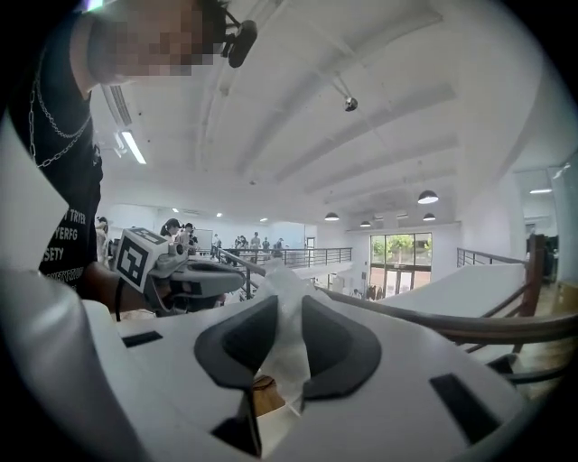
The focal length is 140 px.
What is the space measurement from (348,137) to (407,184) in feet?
10.523

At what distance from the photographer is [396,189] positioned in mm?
4577

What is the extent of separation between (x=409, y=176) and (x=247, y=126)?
5460 mm

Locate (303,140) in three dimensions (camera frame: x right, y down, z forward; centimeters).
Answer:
(34.3, -235.3, 320.4)

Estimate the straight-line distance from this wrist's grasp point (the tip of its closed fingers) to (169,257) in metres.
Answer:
0.167

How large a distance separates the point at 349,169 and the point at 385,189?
178.5 cm

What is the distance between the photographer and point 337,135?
9.691ft

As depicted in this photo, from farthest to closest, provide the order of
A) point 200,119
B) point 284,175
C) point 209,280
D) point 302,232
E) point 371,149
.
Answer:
point 302,232 → point 284,175 → point 371,149 → point 200,119 → point 209,280

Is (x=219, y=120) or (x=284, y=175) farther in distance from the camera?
(x=284, y=175)

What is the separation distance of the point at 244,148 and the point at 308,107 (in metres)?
2.116

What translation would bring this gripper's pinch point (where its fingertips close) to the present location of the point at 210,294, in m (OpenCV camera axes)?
(-0.096, 0.031, 0.044)

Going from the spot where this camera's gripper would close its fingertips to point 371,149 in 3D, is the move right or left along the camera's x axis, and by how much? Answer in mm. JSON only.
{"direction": "right", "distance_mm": 2286}

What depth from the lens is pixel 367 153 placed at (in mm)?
3421

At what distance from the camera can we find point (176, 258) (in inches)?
6.26

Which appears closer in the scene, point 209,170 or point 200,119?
point 200,119

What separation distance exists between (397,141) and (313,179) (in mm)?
3248

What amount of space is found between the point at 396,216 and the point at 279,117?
20.987ft

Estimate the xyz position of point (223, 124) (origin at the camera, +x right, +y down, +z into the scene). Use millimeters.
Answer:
(-1479, -2320, 2368)

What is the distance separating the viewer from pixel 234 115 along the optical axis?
2196mm

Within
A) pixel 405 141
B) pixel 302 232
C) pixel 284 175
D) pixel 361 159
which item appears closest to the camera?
pixel 405 141

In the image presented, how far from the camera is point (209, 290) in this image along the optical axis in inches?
5.94

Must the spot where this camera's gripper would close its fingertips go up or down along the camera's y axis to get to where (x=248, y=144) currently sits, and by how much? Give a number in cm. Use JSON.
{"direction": "up", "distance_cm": 234.1}

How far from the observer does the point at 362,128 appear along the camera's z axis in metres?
2.519

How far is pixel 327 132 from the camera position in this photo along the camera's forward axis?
287.1 cm

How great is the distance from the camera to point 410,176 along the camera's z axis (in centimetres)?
384.6

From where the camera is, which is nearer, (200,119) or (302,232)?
(200,119)

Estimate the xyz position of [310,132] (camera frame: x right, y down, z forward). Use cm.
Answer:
(47.2, -238.0, 289.5)
